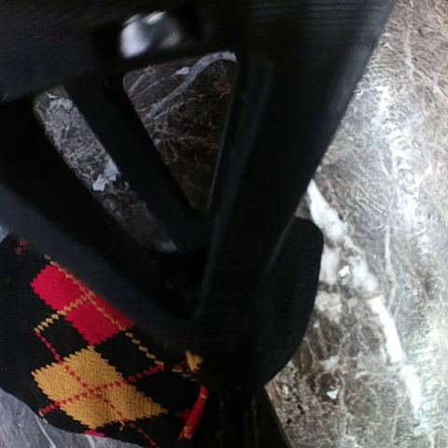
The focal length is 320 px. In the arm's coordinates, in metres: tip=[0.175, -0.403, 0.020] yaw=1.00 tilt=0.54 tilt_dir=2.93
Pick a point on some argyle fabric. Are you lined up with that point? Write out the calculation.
Argyle fabric: at (67, 354)
Going straight down, the gripper lands at: (244, 379)
Gap right in the image ≈ -0.066 m
Gap up in the image ≈ 0.005 m
Image right, in the arm's axes = (cos(yaw), sin(yaw)) = (cos(1.00), sin(1.00)) = (0.540, 0.841)
Image up, in the arm's axes = (-sin(yaw), cos(yaw)) = (-0.841, 0.540)
Move = gap right × image right + gap up × image up = -0.066 × (0.540, 0.841) + 0.005 × (-0.841, 0.540) = (-0.040, -0.053) m
New position = tip + move = (0.175, -0.403) + (-0.040, -0.053) = (0.135, -0.456) m
Distance to move = √((-0.040)² + (-0.053)²) = 0.066 m
Lined up (within 0.02 m)? 0.066 ≥ 0.02, so no
